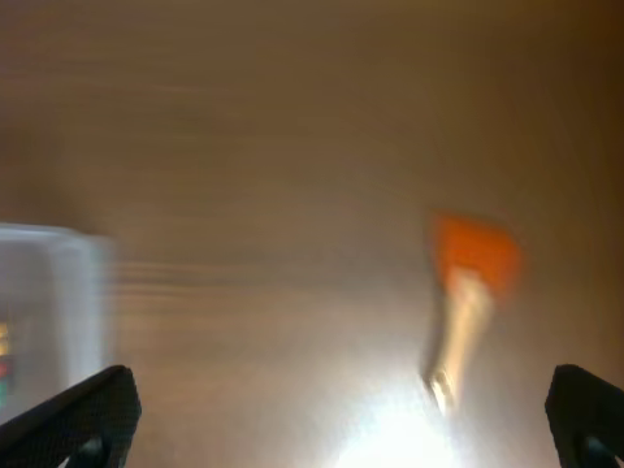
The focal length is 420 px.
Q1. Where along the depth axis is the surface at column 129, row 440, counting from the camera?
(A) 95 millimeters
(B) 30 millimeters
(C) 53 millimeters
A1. A

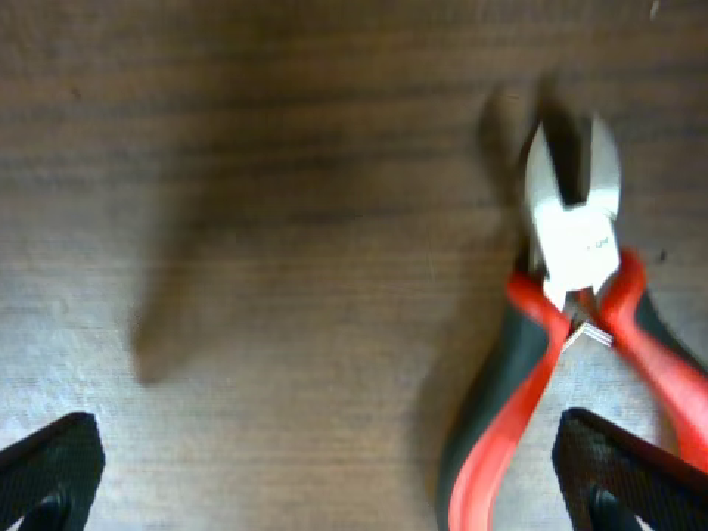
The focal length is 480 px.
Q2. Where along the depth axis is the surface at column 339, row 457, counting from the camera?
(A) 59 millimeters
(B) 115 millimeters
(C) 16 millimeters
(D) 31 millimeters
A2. B

